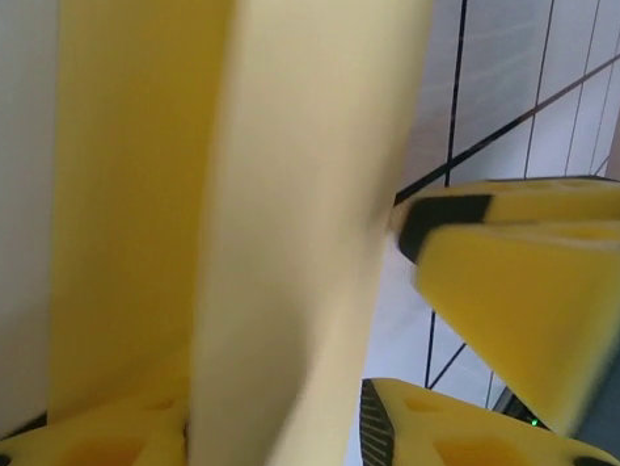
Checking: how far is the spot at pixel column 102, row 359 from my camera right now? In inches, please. 3.2 in
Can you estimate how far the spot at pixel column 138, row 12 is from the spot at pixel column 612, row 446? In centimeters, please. 10.4 cm
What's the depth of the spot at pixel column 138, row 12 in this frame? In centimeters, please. 7.0 cm
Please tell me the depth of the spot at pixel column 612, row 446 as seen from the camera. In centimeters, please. 9.3 cm
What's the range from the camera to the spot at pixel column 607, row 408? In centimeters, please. 9.1 cm
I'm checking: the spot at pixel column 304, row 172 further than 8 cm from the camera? Yep
